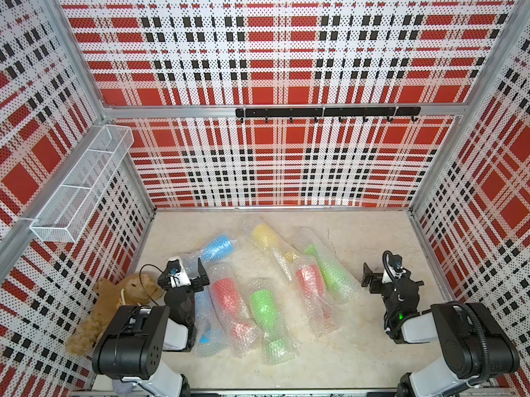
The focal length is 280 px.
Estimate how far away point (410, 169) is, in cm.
113.0
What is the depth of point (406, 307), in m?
0.72
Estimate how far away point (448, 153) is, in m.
1.01
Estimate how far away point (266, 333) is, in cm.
81.4
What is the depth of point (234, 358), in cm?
83.5
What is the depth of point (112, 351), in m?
0.46
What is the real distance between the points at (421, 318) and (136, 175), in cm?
109.0
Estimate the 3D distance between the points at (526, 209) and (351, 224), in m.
0.57
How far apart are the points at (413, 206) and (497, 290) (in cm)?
51.1
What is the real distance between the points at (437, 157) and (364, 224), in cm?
36.8
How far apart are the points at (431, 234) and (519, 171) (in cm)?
44.2
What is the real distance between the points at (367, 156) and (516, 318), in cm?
69.9
